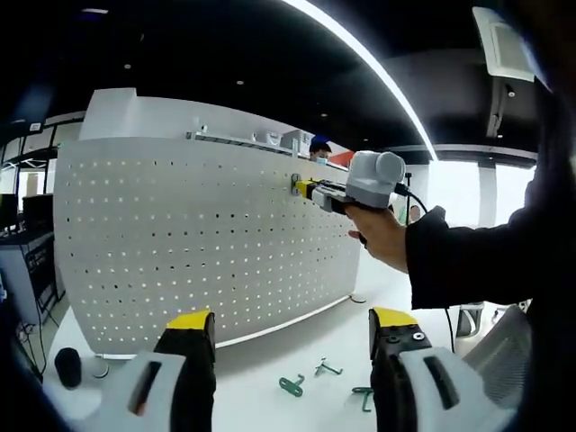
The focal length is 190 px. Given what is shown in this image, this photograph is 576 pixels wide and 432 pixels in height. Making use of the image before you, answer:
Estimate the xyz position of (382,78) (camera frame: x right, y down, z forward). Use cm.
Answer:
(108.5, -170.9, 157.2)

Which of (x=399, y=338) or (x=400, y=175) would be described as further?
(x=400, y=175)

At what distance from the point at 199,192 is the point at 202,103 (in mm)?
2972

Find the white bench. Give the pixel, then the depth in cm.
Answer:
(297, 346), 32.8 cm

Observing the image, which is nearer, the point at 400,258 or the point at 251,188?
the point at 400,258

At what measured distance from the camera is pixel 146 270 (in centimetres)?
21.8

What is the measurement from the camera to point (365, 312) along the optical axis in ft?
1.49

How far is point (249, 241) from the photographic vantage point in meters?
0.32

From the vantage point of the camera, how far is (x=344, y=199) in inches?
10.19

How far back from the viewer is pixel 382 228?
0.25m

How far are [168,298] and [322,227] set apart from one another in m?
0.35

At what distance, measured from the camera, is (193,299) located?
268mm

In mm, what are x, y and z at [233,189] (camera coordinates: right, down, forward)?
(-91, -54, 294)

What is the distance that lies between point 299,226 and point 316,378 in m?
0.29

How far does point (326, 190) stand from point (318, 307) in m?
0.32

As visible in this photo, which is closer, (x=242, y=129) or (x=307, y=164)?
(x=307, y=164)

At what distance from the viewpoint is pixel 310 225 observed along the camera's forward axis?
0.41 metres

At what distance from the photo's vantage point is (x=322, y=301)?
0.47m
